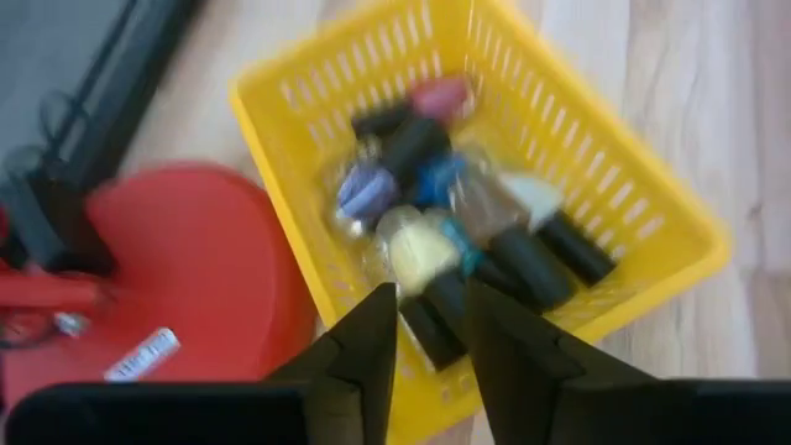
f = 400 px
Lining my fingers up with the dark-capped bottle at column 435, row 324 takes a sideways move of 0.3 centimetres to the right.
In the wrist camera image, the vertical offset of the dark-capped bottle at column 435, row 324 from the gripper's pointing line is 2.8 centimetres down.
